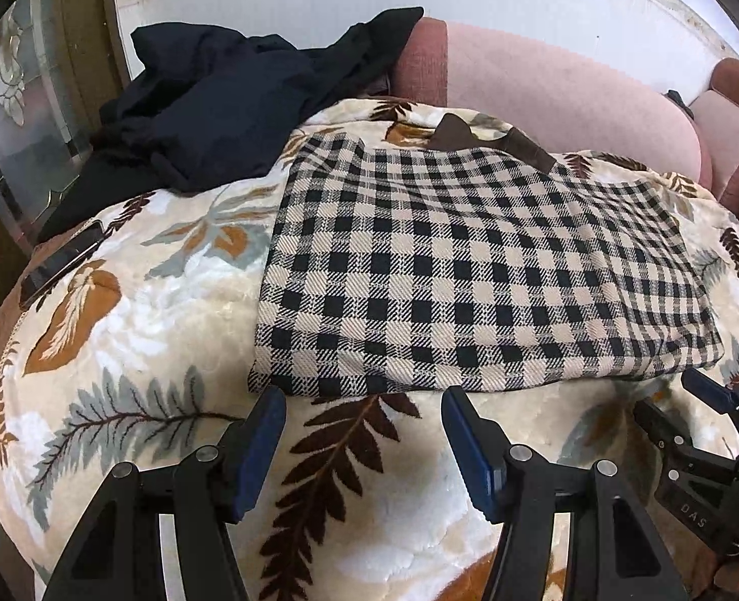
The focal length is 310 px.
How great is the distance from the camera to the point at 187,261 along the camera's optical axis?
22.6 cm

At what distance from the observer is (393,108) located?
403 millimetres

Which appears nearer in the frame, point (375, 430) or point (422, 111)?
point (375, 430)

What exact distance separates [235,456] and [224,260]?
0.566ft

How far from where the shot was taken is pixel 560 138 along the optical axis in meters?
0.435

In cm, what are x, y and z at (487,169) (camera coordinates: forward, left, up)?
(27.5, -11.7, 13.0)

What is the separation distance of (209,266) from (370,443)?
164 millimetres

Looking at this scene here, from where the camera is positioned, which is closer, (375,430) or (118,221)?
(375,430)

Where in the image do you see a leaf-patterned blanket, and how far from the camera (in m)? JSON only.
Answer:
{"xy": [130, 325], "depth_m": 0.192}

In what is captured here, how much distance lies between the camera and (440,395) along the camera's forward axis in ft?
0.544

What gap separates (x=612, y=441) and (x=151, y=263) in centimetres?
39.0

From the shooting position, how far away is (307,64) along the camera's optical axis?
342mm

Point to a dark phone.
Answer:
(61, 265)

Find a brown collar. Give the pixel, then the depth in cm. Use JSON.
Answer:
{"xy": [471, 140], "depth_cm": 35.9}

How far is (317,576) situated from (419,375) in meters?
0.120

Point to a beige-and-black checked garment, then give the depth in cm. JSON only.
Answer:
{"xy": [468, 270], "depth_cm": 19.1}

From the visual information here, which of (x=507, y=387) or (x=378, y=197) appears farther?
(x=378, y=197)

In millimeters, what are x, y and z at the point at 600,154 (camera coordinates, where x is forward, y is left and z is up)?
(420, -435, 277)

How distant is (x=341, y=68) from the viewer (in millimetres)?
403

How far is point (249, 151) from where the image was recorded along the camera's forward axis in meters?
0.318

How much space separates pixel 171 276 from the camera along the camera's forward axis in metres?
0.223
